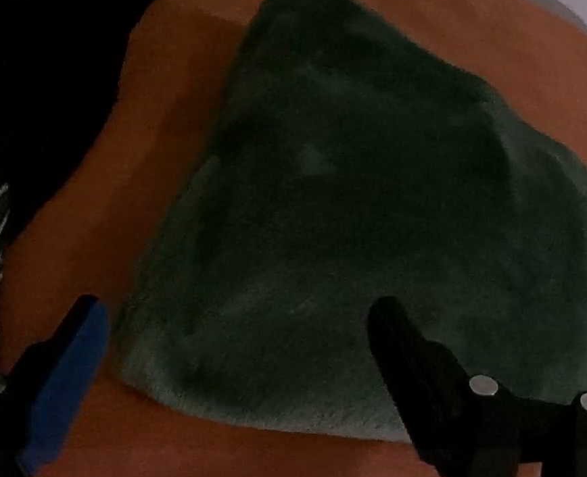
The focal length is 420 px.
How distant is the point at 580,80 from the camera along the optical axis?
0.535 metres

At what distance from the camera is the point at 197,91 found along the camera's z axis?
276 millimetres

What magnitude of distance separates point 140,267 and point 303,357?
87 mm

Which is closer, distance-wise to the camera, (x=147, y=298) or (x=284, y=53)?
(x=147, y=298)

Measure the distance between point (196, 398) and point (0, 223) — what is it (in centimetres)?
14.0

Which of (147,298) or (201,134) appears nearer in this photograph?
(147,298)

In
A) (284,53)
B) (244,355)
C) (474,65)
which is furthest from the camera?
(474,65)

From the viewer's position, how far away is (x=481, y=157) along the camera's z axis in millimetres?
254

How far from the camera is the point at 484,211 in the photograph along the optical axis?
0.787 ft

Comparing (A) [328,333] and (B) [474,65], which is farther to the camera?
(B) [474,65]

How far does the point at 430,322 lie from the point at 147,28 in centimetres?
28.9

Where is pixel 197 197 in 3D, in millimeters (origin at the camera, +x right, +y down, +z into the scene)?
(-47, -20, 201)

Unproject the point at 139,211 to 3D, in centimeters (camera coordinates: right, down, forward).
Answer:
(-8.8, -1.4, 22.9)

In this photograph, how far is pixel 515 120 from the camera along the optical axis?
0.972ft

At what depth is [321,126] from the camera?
0.230m

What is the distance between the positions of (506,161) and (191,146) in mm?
213

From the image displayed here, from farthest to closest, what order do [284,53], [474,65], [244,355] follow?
[474,65]
[284,53]
[244,355]

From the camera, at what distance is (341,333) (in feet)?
0.629

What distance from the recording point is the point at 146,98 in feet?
0.850

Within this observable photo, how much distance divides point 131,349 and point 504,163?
250 mm

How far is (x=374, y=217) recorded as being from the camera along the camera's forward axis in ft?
0.710

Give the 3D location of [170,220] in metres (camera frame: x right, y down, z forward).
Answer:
(-0.059, -0.008, 0.196)

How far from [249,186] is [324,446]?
0.146m
